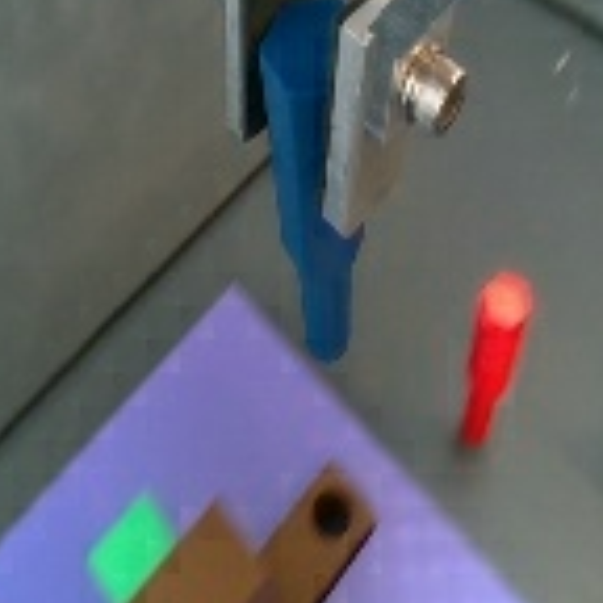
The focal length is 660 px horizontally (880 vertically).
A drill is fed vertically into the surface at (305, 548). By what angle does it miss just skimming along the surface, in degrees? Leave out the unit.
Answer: 89
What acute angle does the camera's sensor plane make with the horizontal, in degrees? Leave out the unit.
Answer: 34
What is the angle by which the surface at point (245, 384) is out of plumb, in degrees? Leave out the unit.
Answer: 89
